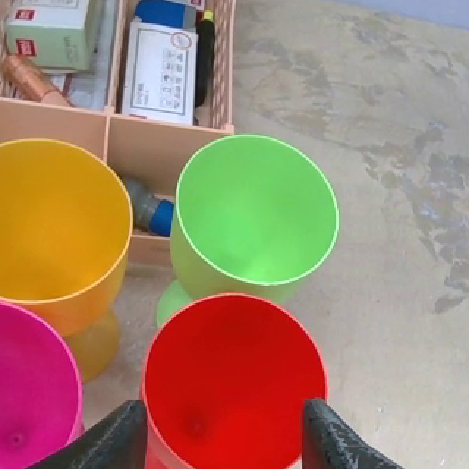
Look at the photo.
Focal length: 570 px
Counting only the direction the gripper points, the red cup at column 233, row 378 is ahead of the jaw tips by 10.6 centimeters.
